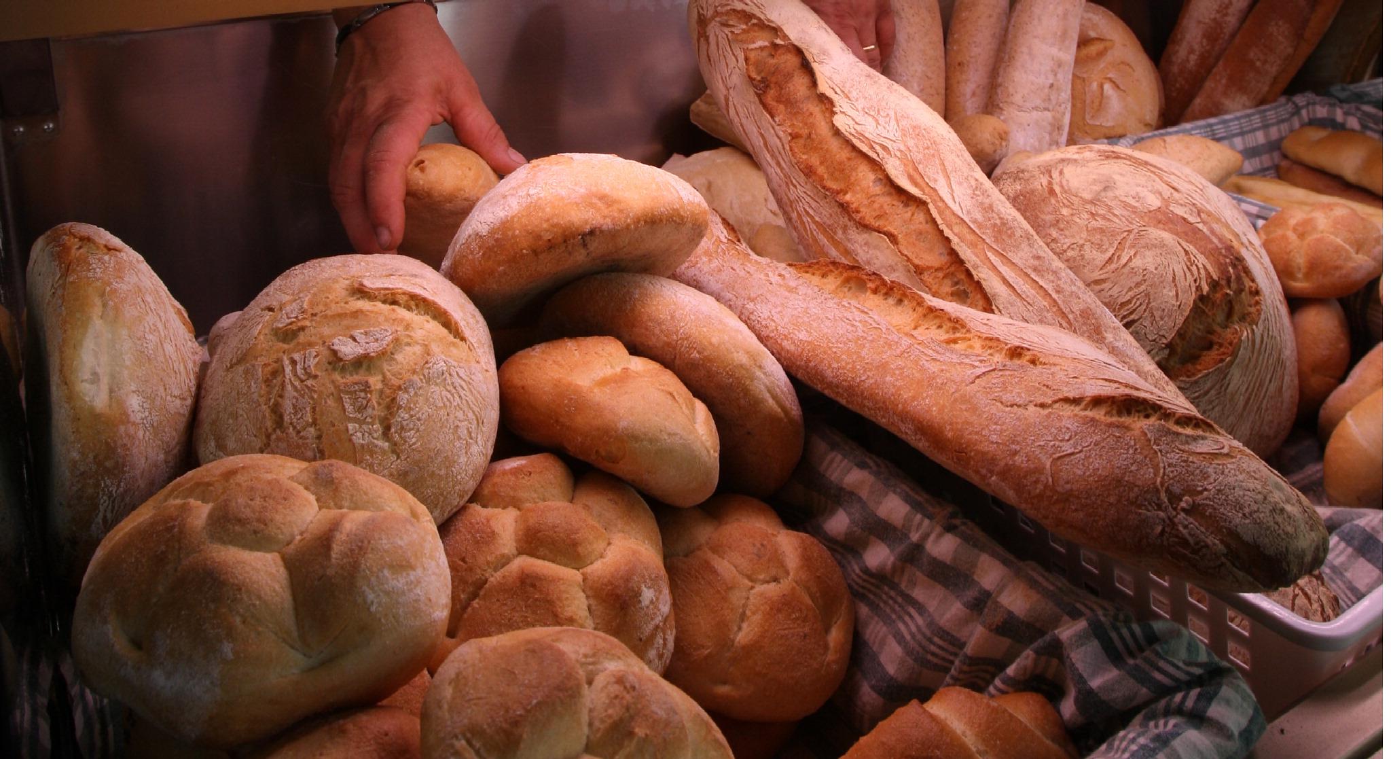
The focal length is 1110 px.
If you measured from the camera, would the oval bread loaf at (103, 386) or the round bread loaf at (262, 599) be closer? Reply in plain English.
Checking the oval bread loaf at (103, 386) against the round bread loaf at (262, 599), the one with less depth is the round bread loaf.
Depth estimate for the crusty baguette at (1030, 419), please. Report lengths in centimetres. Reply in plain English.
The crusty baguette at (1030, 419) sits 68 centimeters from the camera.
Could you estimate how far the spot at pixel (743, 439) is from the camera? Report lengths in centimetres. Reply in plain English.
From the lens, the spot at pixel (743, 439) is about 81 centimeters away.
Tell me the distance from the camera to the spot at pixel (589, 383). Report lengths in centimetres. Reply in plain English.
From the viewpoint of this photo, the spot at pixel (589, 383) is 71 centimeters away.
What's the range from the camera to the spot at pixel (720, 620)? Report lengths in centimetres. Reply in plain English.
The picture puts the spot at pixel (720, 620) at a depth of 72 centimeters.
